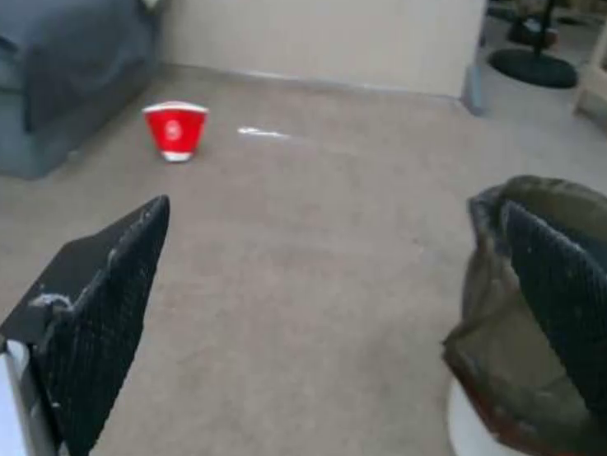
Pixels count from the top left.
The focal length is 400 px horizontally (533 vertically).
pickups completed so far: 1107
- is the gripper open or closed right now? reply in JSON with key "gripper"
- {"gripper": "open"}
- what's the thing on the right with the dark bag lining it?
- It looks like a trash can with a dark liner.
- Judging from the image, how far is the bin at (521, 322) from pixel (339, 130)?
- 0.88 m
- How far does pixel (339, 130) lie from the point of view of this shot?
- 1.24 m
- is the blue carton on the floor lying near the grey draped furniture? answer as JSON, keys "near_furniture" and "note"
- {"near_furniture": true, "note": "the carton is red and white, not blue"}
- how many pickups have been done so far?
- 1107 pickups have been completed so far.
